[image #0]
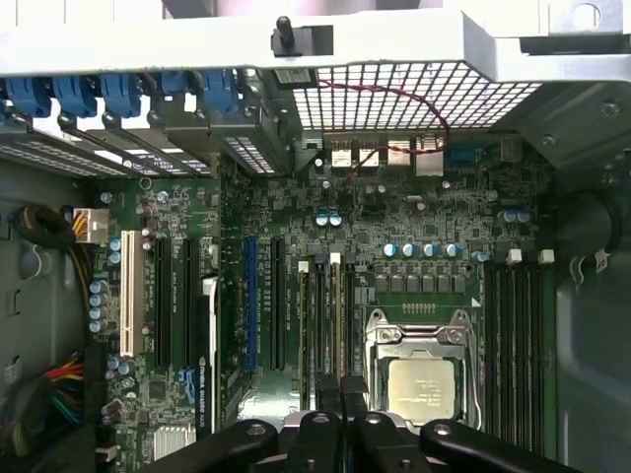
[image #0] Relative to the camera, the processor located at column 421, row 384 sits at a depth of 257 millimeters.
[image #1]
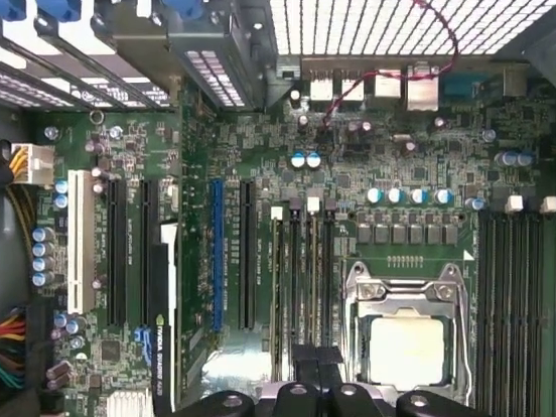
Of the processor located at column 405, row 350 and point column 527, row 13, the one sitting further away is the processor located at column 405, row 350.
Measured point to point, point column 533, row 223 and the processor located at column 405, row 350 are 107 millimeters apart.
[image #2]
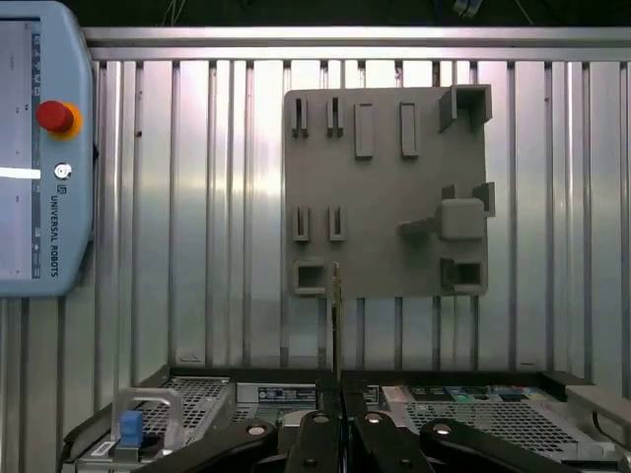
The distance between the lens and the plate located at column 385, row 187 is 403 millimeters.
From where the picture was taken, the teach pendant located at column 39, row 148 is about 385 millimeters away.
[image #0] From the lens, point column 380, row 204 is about 269 millimeters away.
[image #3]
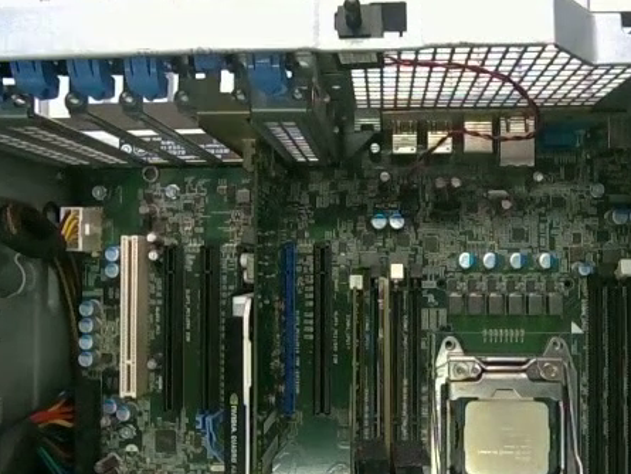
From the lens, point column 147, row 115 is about 217 millimeters away.
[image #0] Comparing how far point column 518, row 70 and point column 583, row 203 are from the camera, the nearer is point column 518, row 70.
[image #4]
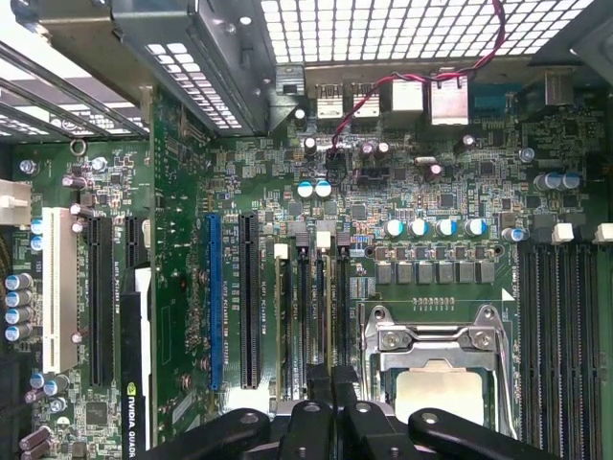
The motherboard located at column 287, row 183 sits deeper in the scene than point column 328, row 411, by 97 millimeters.
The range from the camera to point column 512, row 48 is 156 millimeters.
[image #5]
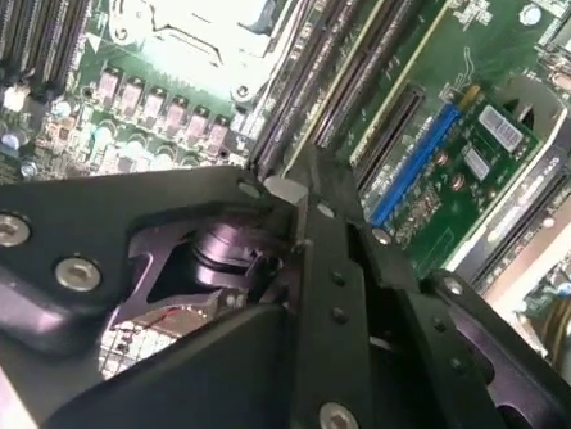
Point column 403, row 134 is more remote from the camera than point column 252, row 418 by 163 millimeters.
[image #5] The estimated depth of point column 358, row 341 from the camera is 83 millimeters.
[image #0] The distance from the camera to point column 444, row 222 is 267 millimeters.
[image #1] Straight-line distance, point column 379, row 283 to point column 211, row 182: 116 millimeters.
